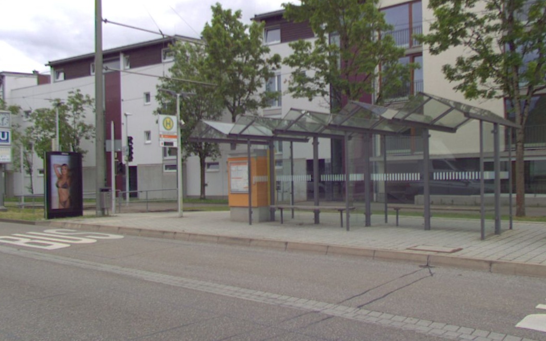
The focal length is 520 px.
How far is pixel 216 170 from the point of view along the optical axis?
34.9 meters

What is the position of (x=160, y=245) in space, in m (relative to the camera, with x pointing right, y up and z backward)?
(-2.55, -1.66, -11.74)

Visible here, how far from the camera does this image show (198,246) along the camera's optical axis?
38.2 feet

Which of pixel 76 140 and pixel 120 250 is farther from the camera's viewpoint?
pixel 76 140

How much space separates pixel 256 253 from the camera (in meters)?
10.4

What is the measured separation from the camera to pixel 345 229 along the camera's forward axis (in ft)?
40.7

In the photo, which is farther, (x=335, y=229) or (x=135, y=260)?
(x=335, y=229)

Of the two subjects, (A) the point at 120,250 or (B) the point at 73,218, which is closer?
(A) the point at 120,250

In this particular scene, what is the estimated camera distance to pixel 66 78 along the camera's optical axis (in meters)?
41.8

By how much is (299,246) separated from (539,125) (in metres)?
20.1

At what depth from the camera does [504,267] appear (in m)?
7.79

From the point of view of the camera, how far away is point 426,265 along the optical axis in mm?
8574

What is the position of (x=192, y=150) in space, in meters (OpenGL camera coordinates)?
(-4.80, 1.16, -31.16)

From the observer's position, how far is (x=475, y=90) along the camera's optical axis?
20127 mm

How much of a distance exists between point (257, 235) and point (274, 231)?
2.33 feet

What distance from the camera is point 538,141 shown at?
84.4 ft

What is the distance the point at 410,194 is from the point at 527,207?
34.1ft

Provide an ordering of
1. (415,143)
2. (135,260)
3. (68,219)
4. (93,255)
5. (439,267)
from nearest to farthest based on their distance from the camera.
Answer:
(439,267) < (135,260) < (93,255) < (68,219) < (415,143)

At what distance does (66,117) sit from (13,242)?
86.8 ft

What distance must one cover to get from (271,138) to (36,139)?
2847 centimetres

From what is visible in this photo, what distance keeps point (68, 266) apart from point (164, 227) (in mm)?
4813

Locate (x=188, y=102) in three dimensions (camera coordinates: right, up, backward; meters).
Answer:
(-4.93, 3.83, -30.54)

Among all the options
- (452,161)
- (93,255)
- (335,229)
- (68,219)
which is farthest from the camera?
(452,161)
